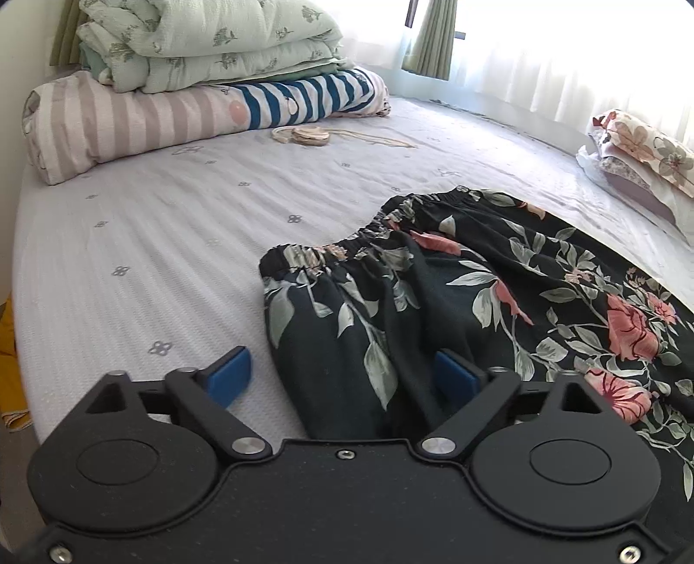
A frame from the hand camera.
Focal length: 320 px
**Question:** what is distance of the striped bolster near (170, 117) to the camera
1. 10.0 cm
2. 19.5 cm
3. 38.0 cm
4. 74.1 cm
**Answer:** 3. 38.0 cm

**Question:** What's the depth to the bed sheet near (152, 243)?
1. 22.2 cm
2. 13.5 cm
**Answer:** 1. 22.2 cm

**Question:** Can you tell me whether the spot at (374, 265) or the spot at (195, 89) is closer to the camera?
1. the spot at (195, 89)
2. the spot at (374, 265)
**Answer:** 2. the spot at (374, 265)

**Question:** Estimate depth: the spot at (528, 132).
1. 132.7 cm
2. 251.3 cm
3. 475.8 cm
4. 70.1 cm
**Answer:** 1. 132.7 cm

**Question:** camera to the spot at (283, 162) distance pls
1. 20.6 cm
2. 5.7 cm
3. 39.4 cm
4. 10.8 cm
**Answer:** 3. 39.4 cm

